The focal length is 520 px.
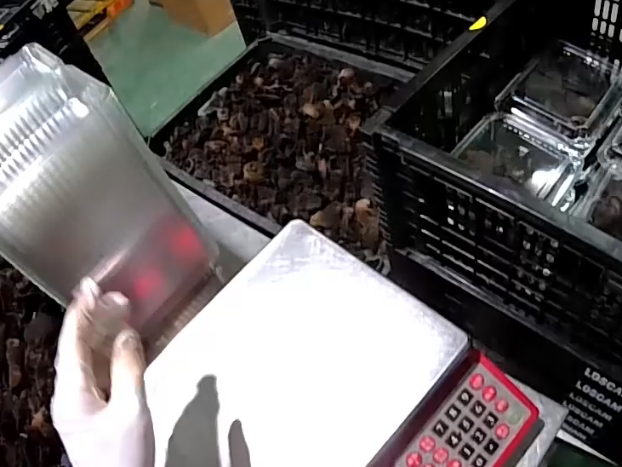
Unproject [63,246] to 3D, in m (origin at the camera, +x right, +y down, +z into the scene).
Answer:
(-0.252, 0.010, 0.488)

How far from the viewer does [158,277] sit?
58.0cm

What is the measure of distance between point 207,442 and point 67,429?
0.16 meters

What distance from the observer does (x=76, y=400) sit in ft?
0.96

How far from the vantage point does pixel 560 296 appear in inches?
17.14

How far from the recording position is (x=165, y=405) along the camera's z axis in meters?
0.45

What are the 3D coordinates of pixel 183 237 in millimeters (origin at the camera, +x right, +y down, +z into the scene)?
(-145, 4, 582)

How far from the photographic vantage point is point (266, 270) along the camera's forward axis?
506mm

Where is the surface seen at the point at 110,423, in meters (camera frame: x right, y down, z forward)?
(-0.125, 0.113, 0.288)

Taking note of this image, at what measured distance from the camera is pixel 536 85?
0.61 meters

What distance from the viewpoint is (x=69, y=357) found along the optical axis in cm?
30.2

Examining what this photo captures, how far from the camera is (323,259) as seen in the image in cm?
50.1

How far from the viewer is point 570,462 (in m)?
1.17
